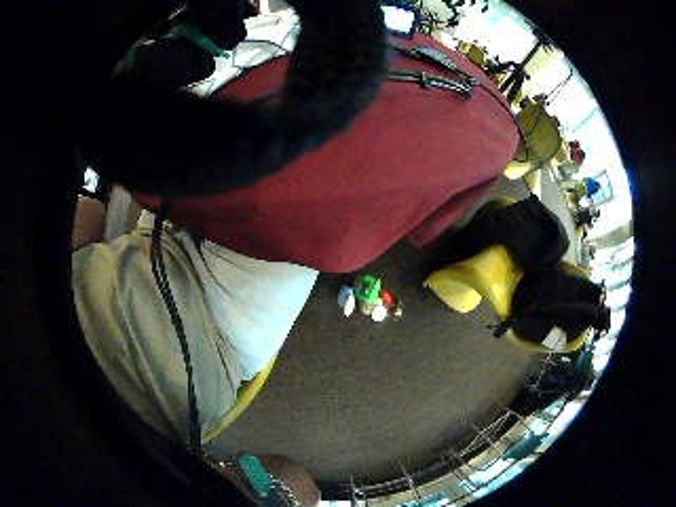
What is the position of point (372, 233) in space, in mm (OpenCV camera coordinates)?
(25, -9, 131)

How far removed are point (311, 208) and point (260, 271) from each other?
19.0cm

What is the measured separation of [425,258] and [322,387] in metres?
1.004

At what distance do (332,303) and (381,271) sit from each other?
320 mm

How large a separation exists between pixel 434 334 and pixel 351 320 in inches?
20.54

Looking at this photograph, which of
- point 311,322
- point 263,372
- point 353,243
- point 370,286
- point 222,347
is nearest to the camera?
point 353,243

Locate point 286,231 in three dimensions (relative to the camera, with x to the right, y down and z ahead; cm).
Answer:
(-3.9, -0.9, 10.5)

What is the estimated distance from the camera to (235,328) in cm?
21.0

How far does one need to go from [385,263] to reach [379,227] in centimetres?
78.9

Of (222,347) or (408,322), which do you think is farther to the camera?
(408,322)

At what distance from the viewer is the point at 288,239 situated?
0.369ft

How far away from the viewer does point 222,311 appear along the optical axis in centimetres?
20.7

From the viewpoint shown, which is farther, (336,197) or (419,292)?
(419,292)

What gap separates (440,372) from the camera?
744mm

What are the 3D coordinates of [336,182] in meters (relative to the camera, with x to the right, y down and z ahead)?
(-0.003, -0.033, 0.082)

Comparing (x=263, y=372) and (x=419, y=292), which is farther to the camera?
(x=419, y=292)

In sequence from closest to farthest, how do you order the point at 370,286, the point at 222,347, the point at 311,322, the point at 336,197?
1. the point at 336,197
2. the point at 222,347
3. the point at 370,286
4. the point at 311,322

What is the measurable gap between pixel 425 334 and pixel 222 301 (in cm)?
100.9

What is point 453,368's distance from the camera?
744mm

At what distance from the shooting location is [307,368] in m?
0.770

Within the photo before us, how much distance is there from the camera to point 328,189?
0.085 m

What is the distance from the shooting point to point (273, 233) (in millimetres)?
105

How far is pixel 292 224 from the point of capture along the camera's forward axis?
101 millimetres
